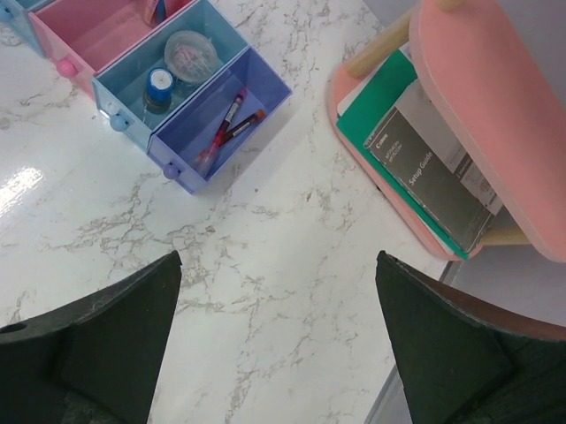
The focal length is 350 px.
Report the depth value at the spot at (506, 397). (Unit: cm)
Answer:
~6.5cm
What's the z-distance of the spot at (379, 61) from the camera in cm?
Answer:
~47.7cm
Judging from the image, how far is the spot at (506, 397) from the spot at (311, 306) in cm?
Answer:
~43.1cm
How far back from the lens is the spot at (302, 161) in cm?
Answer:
~50.5cm
